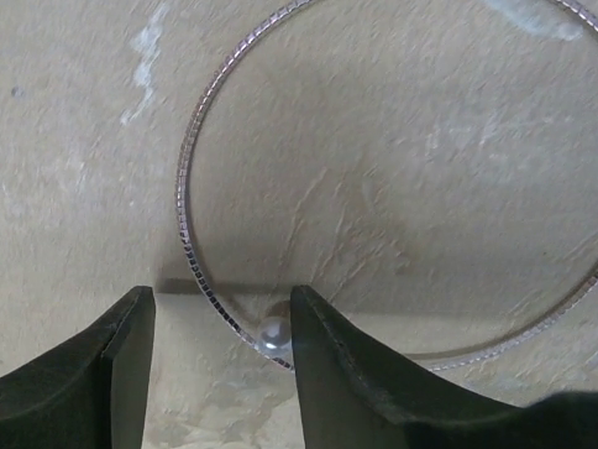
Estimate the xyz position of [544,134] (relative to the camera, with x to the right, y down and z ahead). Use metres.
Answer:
(0.055, -0.020, 0.130)

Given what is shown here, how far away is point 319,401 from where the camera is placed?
4.17 inches

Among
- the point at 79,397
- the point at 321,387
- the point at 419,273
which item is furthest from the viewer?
the point at 419,273

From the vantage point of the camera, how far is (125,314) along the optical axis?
113mm

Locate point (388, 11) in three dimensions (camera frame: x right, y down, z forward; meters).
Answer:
(0.018, -0.045, 0.118)

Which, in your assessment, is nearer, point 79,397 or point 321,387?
point 79,397

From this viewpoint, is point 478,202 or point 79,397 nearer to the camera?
point 79,397

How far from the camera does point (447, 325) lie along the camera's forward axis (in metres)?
0.16

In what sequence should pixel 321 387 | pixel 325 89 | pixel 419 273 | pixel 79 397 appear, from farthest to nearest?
pixel 419 273, pixel 325 89, pixel 321 387, pixel 79 397

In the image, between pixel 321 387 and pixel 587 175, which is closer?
pixel 321 387

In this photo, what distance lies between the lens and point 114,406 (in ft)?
0.30

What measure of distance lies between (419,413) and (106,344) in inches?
2.26

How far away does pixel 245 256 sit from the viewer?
0.481ft

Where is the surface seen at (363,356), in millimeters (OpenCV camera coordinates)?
(11, 23, 95)

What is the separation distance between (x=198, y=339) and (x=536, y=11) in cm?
12.0

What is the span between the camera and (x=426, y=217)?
0.460ft

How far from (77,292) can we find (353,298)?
8.2 centimetres

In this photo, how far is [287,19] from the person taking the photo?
0.12 m

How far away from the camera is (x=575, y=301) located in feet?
0.49

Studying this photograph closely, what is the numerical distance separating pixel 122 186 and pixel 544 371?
130 millimetres

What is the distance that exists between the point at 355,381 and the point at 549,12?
0.284 ft

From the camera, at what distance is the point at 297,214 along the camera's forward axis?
0.461 ft

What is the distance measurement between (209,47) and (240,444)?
0.432ft
